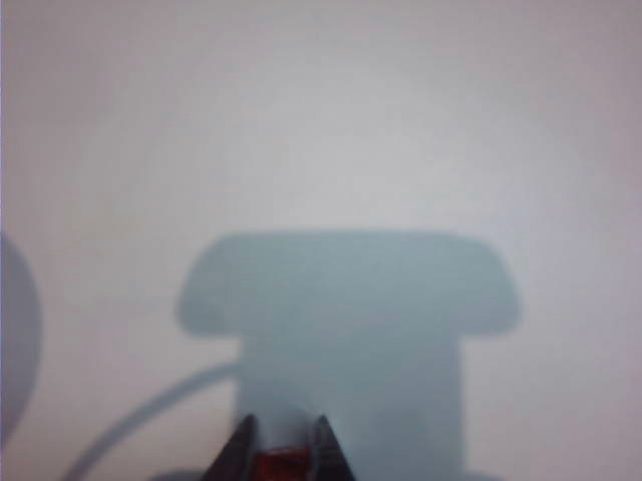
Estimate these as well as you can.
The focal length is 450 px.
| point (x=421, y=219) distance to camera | 122 millimeters |
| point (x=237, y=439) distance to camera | 84 millimeters |
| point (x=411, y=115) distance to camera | 130 millimeters |
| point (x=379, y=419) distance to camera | 109 millimeters |
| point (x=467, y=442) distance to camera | 107 millimeters |
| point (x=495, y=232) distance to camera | 120 millimeters |
